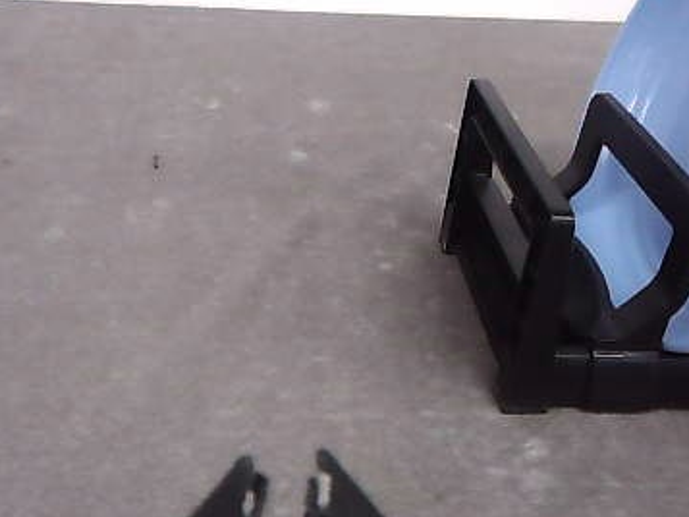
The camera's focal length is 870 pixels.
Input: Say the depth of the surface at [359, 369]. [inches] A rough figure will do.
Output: around 13 in
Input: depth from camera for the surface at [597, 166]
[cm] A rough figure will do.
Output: around 38 cm
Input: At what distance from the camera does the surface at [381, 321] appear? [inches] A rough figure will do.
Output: around 14 in
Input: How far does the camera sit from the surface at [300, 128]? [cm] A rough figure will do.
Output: around 52 cm
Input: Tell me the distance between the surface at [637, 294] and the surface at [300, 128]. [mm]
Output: around 255 mm
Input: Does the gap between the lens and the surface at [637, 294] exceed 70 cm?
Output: no
